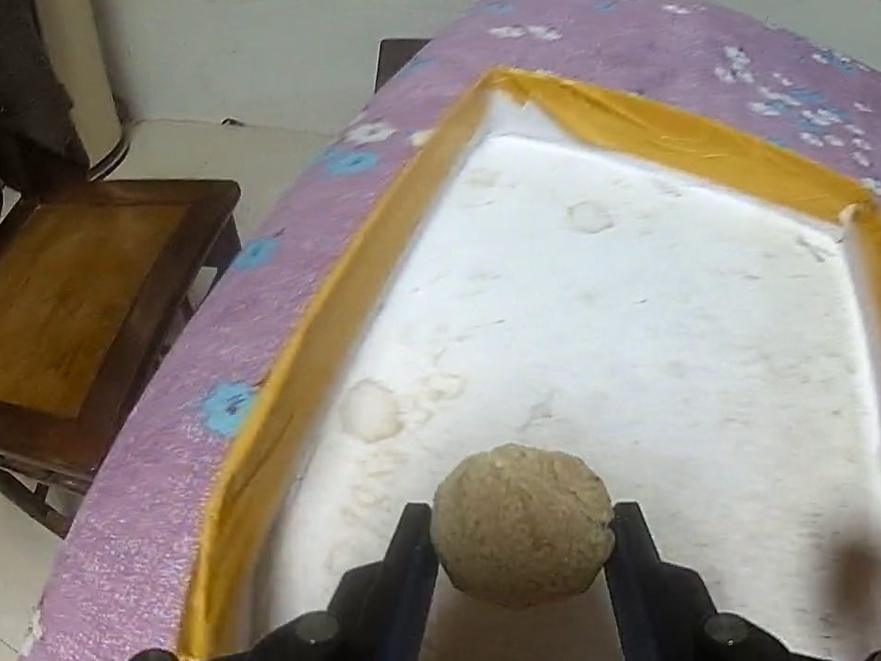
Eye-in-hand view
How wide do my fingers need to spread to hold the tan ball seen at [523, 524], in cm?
3.3cm.
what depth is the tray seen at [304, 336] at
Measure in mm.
155mm.
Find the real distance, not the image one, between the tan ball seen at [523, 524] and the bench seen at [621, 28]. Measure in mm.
476mm.
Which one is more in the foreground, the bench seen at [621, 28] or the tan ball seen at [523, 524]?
The tan ball.
